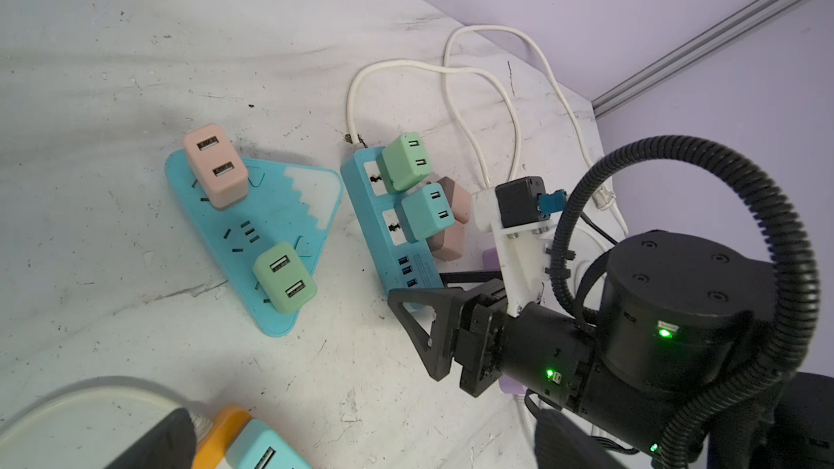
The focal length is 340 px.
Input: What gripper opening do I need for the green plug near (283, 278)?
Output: 2.9 centimetres.
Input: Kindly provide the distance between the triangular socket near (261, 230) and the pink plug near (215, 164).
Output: 6.2 centimetres.
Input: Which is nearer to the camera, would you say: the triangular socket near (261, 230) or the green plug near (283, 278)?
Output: The green plug.
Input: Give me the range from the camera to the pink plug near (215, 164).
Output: 21.6 centimetres.
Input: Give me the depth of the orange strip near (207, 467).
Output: 20.9 centimetres.
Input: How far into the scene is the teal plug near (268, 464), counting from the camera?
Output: 18.8 centimetres.
